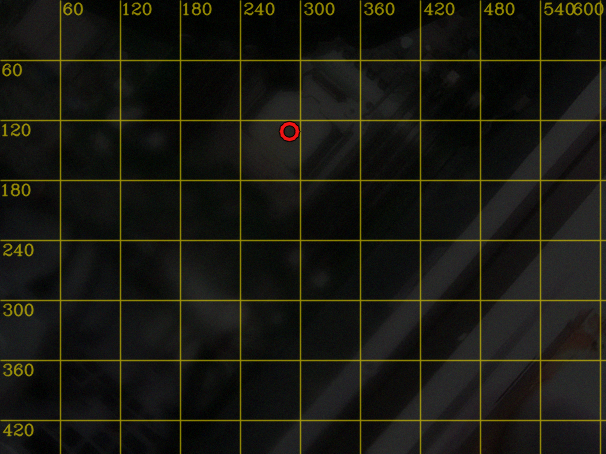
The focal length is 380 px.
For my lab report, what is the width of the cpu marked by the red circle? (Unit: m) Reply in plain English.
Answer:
0.043 meters, roughly.
